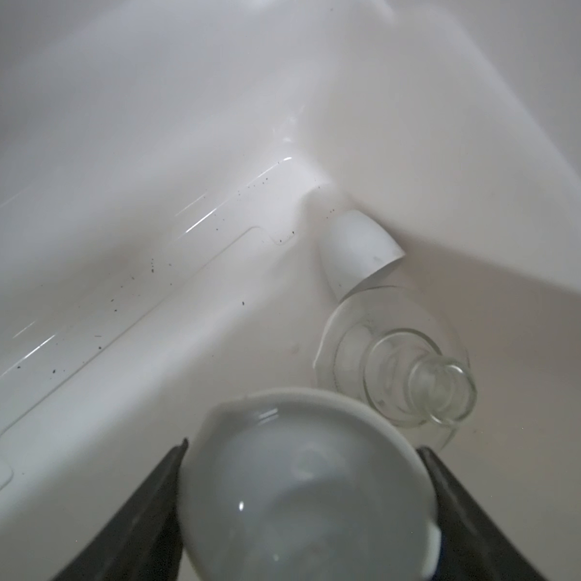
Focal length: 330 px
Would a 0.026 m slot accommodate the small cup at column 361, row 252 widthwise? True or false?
False.
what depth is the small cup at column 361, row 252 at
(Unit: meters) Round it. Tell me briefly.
Roughly 0.17 m.
